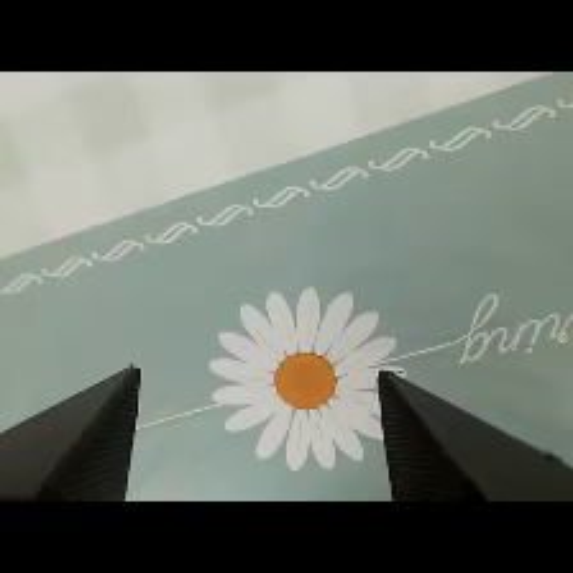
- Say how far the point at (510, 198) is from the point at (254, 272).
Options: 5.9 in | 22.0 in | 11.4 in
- 5.9 in
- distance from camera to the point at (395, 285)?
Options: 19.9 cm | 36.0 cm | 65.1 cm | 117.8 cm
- 36.0 cm
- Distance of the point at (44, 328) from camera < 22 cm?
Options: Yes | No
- No
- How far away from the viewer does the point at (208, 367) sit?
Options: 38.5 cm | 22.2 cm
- 38.5 cm
